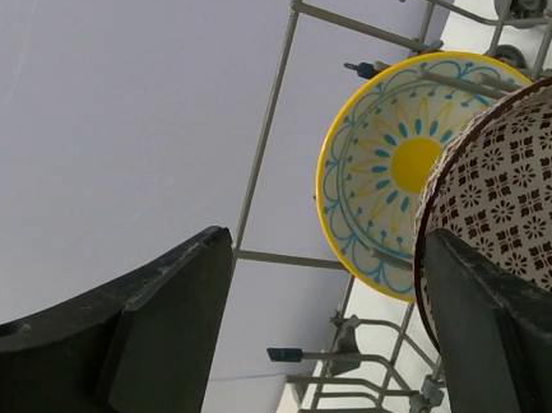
<question>how far away is the patterned bowl at (390,131) from the camera in this shot
Give it in centimetres.</question>
<answer>About 26.9 cm.</answer>
<question>Sideways adjustment for the patterned bowl at (390,131) (centimetres)?</question>
<answer>Estimate: 3.3 cm to the right.</answer>
<question>How far are the gripper fingertips from the rack at (525,3) (centimetres)?</question>
<answer>Close to 22.9 cm.</answer>
